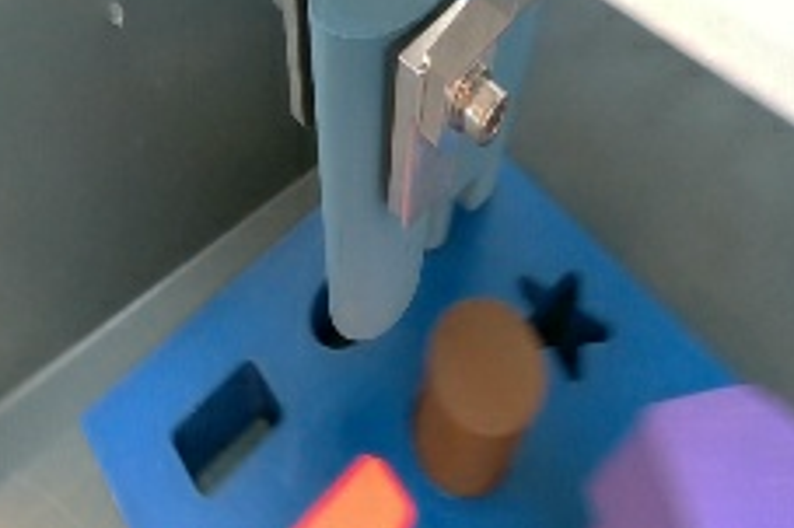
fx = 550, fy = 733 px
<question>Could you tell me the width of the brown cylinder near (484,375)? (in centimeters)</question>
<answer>4</answer>
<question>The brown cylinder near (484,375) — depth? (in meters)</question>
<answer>0.19</answer>
